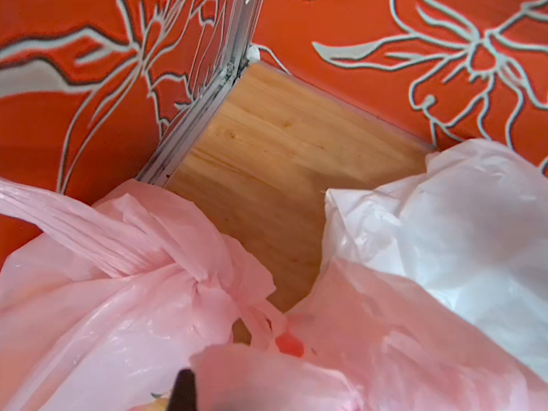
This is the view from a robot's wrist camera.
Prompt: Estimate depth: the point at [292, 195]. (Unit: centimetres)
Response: 48.9 cm

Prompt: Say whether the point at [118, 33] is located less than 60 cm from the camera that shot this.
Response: Yes

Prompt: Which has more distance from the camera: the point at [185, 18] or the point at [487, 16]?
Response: The point at [487, 16]

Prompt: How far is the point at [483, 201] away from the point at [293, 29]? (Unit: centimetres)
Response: 32.0 cm

